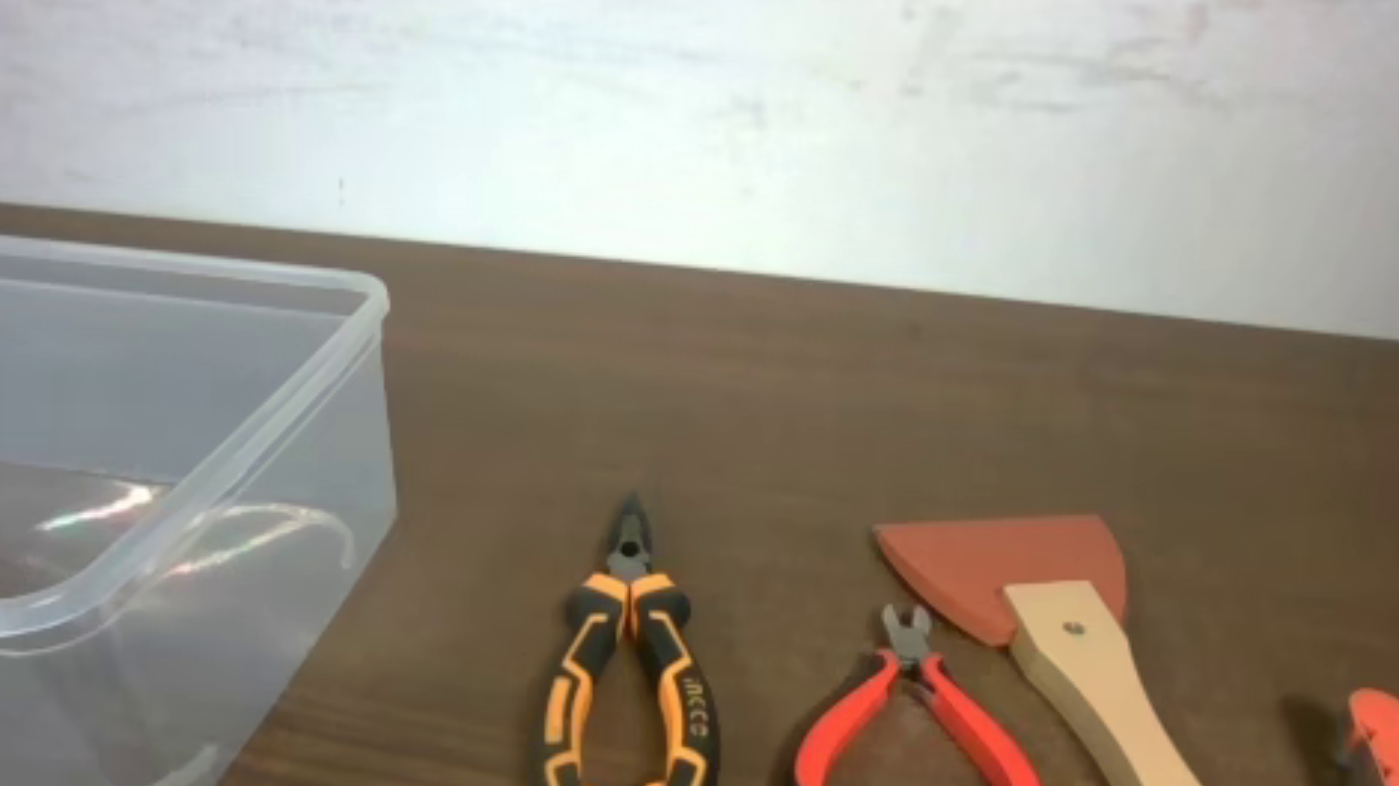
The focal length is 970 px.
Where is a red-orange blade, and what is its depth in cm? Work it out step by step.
Position in the image: (959, 561)
Edges: (908, 585), (1122, 576)
Span in the image = sqrt((1122 - 908)^2 + (585 - 576)^2) = 214 px
Real span ≈ 8.3 cm
Depth = focal length * real span / span in the image = 970 * 8.3 / 214 = 37.6 cm
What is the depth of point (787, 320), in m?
0.566
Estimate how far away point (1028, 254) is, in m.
0.584
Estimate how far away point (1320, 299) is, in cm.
56.8
